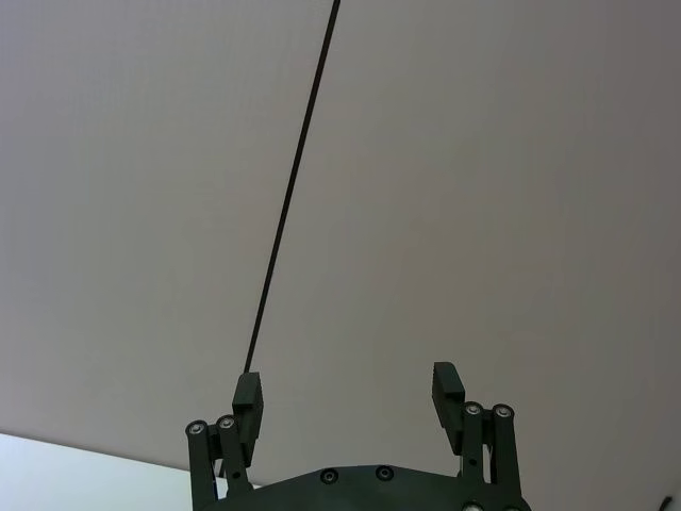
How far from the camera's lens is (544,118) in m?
0.260

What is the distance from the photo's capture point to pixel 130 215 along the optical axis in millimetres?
271

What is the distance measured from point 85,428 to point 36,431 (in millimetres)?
38

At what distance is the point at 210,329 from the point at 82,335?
3.66 inches

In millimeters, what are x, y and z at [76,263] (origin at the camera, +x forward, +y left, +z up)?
(282, 179, -5)

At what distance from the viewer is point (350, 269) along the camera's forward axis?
0.296 metres

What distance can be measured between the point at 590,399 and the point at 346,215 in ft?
0.797

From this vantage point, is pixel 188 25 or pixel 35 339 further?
pixel 35 339

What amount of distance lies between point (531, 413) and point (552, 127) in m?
0.220

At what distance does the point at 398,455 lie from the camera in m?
0.356

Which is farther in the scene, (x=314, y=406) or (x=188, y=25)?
(x=314, y=406)

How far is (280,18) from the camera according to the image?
0.746 feet

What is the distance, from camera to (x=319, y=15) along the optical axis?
0.232 meters

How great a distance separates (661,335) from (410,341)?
0.185m

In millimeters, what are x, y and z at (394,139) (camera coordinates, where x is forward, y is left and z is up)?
(264, -35, 73)

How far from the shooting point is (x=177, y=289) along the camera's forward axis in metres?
0.293

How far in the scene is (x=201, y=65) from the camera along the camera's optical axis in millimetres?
236

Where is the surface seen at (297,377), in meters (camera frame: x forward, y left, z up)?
(0.331, 0.033, -0.096)

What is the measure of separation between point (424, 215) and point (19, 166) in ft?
0.850

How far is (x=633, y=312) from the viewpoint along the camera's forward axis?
0.992 ft
